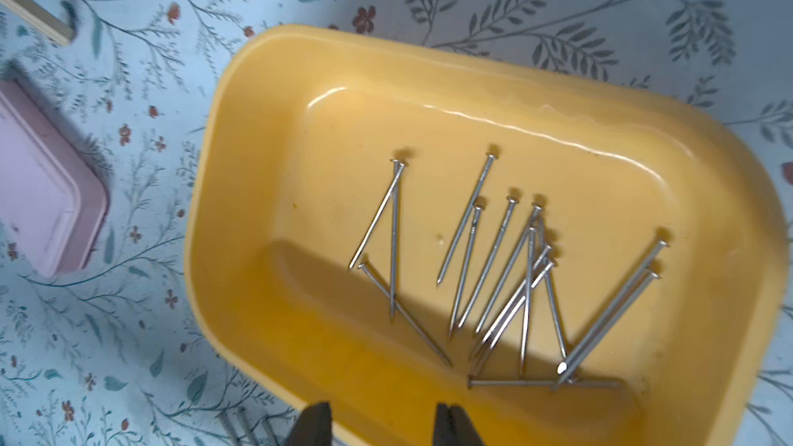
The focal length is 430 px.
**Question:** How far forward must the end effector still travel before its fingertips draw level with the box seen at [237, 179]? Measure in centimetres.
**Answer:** 16.1 cm

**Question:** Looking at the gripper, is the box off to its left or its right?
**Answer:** Left

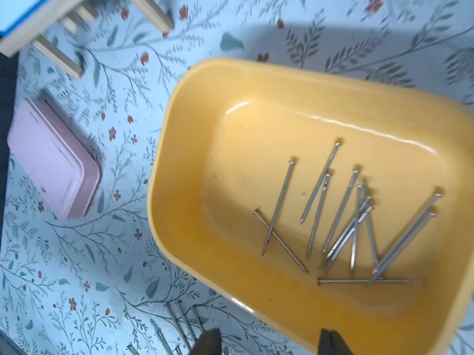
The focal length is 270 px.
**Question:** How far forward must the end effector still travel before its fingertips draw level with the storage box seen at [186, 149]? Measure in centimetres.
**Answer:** 18.1 cm

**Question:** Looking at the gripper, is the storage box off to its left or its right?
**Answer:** Left

